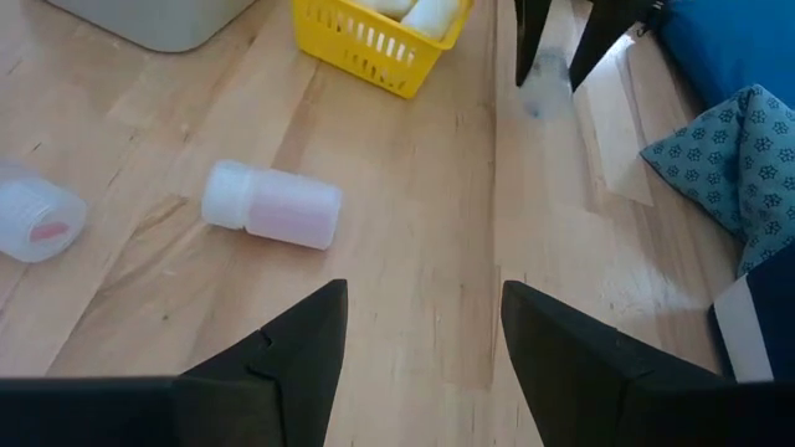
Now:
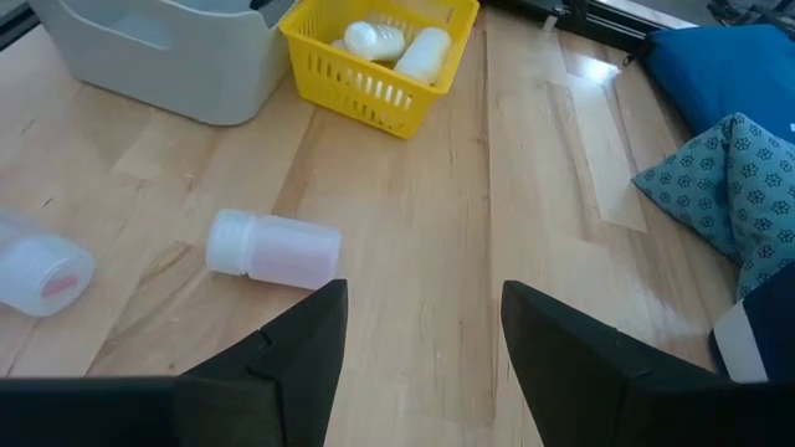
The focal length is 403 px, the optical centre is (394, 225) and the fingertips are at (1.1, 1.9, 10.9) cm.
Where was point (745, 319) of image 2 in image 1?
[748, 296]
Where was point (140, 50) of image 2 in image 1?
out of view
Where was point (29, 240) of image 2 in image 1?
[17, 184]
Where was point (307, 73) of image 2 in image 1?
[306, 21]
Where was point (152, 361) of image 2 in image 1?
[145, 313]
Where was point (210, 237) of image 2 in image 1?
[207, 189]
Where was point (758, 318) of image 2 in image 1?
[760, 295]
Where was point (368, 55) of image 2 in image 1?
[372, 6]
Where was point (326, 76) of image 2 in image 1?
[326, 25]
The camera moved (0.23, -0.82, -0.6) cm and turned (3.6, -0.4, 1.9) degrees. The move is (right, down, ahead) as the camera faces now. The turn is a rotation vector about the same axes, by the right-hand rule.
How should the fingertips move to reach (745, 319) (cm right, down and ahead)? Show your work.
In image 1: (748, 296)
Lens distortion: small, but the point shifts too little to triangulate reliably
Estimated depth ≈ 23.4 cm
Right of the camera ≈ 20.8 cm
Down from the camera ≈ 5.5 cm
Offset = (right, down, depth) - fingertips = (20.8, 5.5, 23.4) - (1.1, 1.9, 10.9) = (19.7, 3.6, 12.5) cm
Between the fingers? no
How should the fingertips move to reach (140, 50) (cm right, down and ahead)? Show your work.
In image 1: out of view, so can't triangulate
Estimated depth ≈ 22.6 cm
Right of the camera ≈ -14.4 cm
Down from the camera ≈ -10.0 cm
Offset = (right, down, depth) - fingertips = (-14.4, -10.0, 22.6) - (1.1, 1.9, 10.9) = (-15.5, -11.9, 11.7) cm
Between the fingers? no
